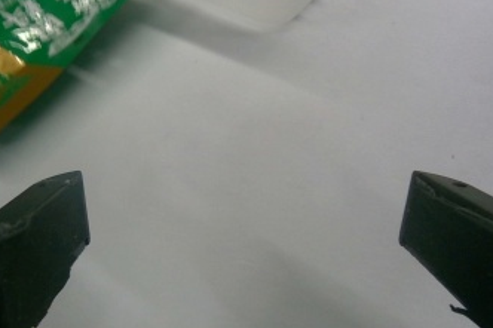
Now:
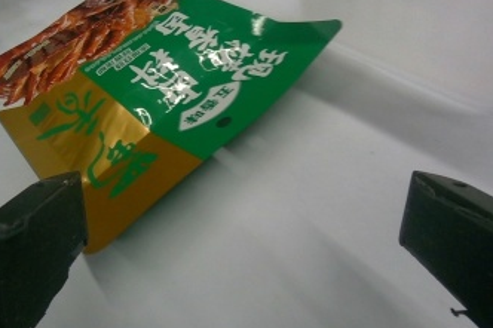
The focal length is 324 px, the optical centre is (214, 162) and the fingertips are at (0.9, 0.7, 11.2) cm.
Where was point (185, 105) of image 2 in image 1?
[54, 39]
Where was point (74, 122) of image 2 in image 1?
out of view
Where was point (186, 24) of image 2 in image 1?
out of view
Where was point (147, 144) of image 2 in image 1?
[23, 70]
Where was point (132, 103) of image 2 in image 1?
[7, 42]
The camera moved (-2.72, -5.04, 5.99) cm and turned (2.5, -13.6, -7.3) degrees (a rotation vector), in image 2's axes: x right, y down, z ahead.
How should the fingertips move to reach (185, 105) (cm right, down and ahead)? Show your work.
Match in image 1: (54, 39)
Lens distortion: small
Corrected for the turn = (54, 39) rotated by (-2.5, 13.6, 7.3) degrees = (157, 51)
Parallax in y = 51 - 105 = -54 px
Pixels from centre = 51 - 162 = -111 px
Depth = (focal length × move down - pixels from centre × move ahead) / parallax = (324 × (-5.04) - (-111) × 5.99) / (-54) = (-1632.96 - (-664.89)) / (-54) = -968.07 / (-54) = 17.9 cm
Right of the camera = (x - centre x) × depth / focal length = (185 - 214) × 17.9 / 324 = -1.6 cm
Down from the camera = (y - centre y) × depth / focal length = (105 - 162) × 17.9 / 324 = -3.1 cm
From the fingertips = (right, down, depth) - fingertips = (-1.6, -3.1, 17.9) - (0.9, 0.7, 11.2) = (-2.5, -3.8, 6.7) cm
If I closed now, would that point be between the fingertips? no
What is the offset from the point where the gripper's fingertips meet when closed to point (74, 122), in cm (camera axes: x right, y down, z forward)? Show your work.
Match in image 1: out of view, so can't triangulate
Estimated depth ≈ 18.8 cm
Right of the camera = (x - centre x) × depth / focal length = (74 - 214) × 18.8 / 324 = -8.1 cm
Down from the camera = (y - centre y) × depth / focal length = (122 - 162) × 18.8 / 324 = -2.3 cm
From the fingertips = (right, down, depth) - fingertips = (-8.1, -2.3, 18.8) - (0.9, 0.7, 11.2) = (-9.0, -3.0, 7.6) cm
If I closed now, would that point be between the fingertips? no
